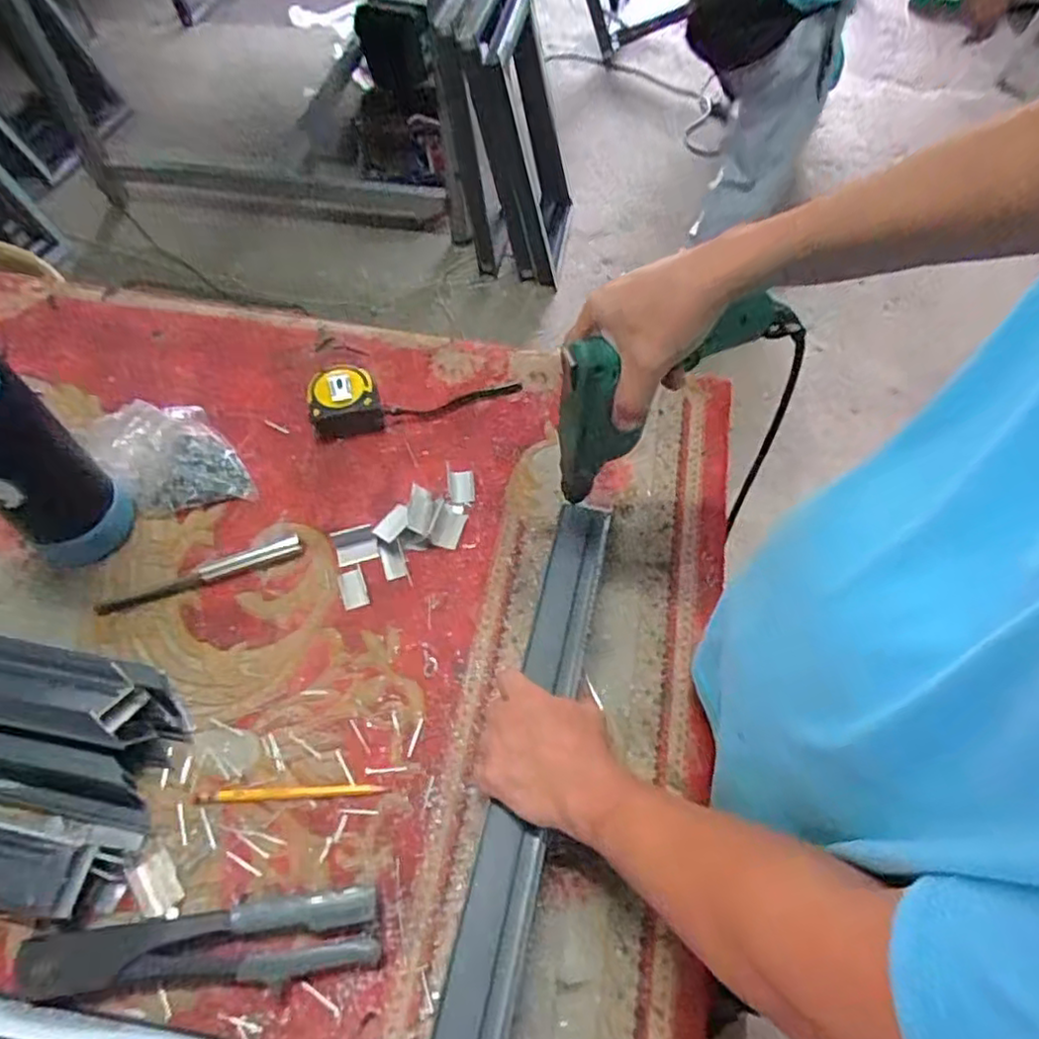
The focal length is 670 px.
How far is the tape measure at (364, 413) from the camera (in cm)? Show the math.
Edges: (313, 426), (522, 383)
Physical span: about 24.1 cm
Span in the image = sqrt((522 - 313)^2 + (426 - 383)^2) = 213 px
Depth = focal length * physical span / span in the image = 670 * 24.1 / 213 = 75.8 cm
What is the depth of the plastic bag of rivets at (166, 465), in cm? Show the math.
Edges: (79, 432), (254, 494)
Physical span: about 18.8 cm
Span in the image = sqrt((254 - 79)^2 + (494 - 432)^2) = 186 px
Depth = focal length * physical span / span in the image = 670 * 18.8 / 186 = 67.7 cm
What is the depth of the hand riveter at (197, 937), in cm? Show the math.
Edges: (15, 982), (379, 923)
Physical span: about 26.8 cm
Span in the image = sqrt((379 - 15)^2 + (982 - 923)^2) = 369 px
Depth = focal length * physical span / span in the image = 670 * 26.8 / 369 = 48.7 cm
